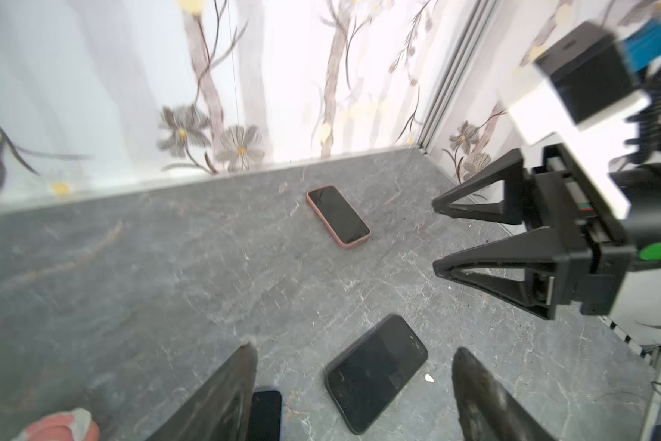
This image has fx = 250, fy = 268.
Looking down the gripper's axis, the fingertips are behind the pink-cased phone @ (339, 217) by 15.3 in.
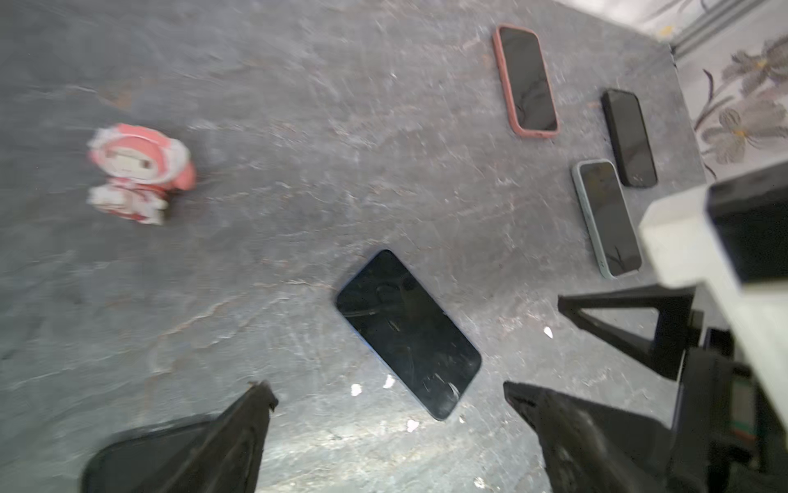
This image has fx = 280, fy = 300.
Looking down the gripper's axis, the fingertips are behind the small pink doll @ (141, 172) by 5.0 in.
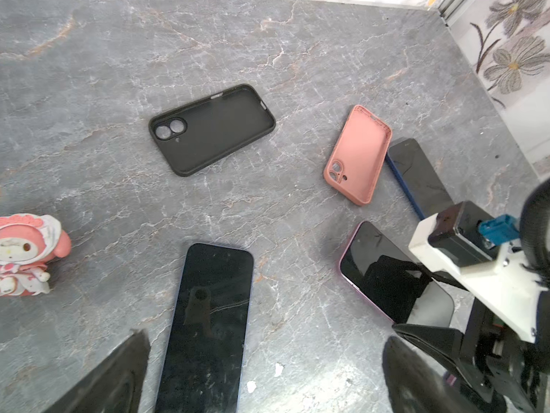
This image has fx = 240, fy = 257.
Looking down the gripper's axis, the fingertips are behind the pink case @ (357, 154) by 11.5 in.
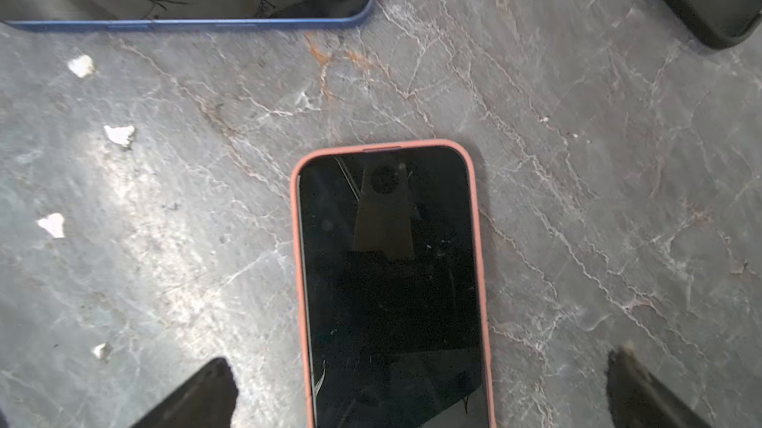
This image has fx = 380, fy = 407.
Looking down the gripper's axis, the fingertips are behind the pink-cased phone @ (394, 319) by 2.0 in.
